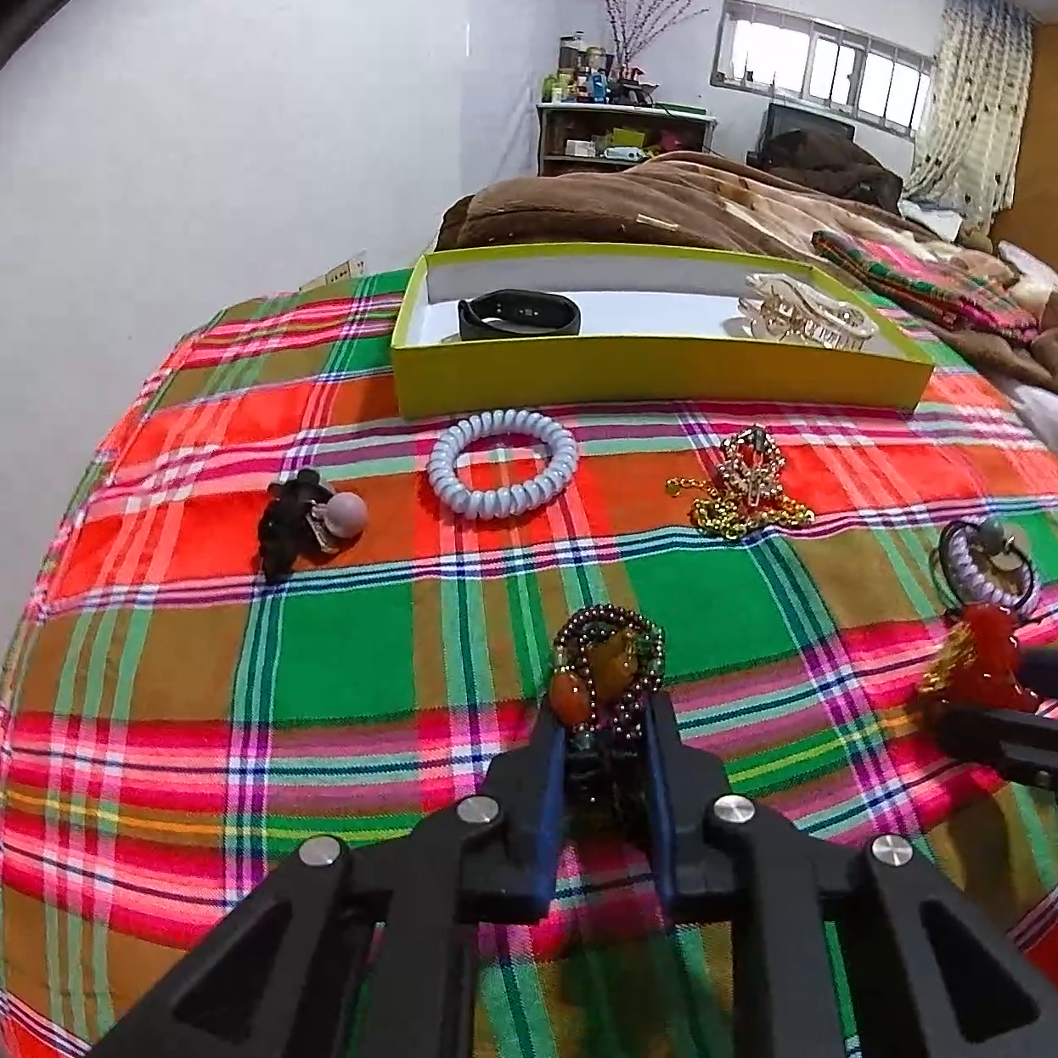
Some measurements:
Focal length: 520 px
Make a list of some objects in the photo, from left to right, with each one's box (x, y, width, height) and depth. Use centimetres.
- yellow-green box: [392, 243, 541, 175]; 28.1 cm
- brown blanket: [437, 152, 489, 135]; 52.6 cm
- black fitness band: [458, 290, 123, 50]; 25.6 cm
- gold chain necklace: [666, 426, 147, 116]; 18.5 cm

